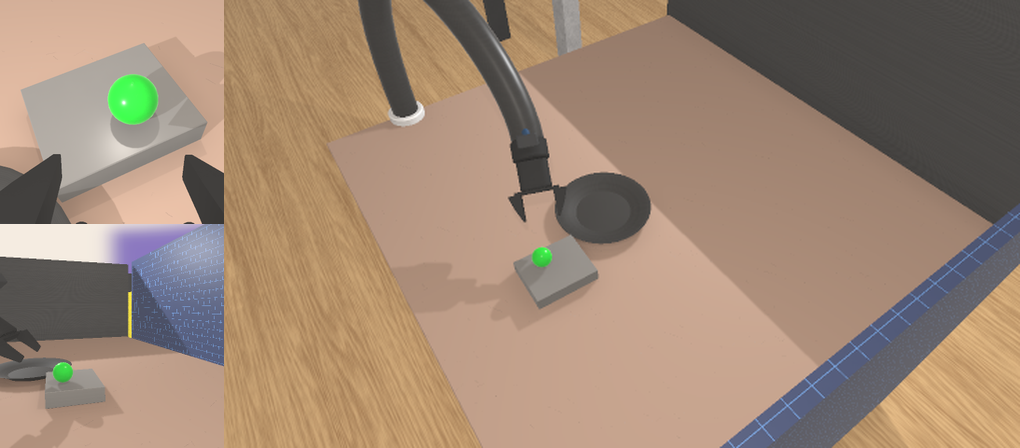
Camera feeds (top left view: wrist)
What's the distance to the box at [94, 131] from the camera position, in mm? About 223mm.
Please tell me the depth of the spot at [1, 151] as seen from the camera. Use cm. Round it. About 25cm.
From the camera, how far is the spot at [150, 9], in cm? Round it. About 36cm.
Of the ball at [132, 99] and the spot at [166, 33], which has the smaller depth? The ball at [132, 99].
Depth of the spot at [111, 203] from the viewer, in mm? About 218mm.
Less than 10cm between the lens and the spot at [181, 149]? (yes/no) No.
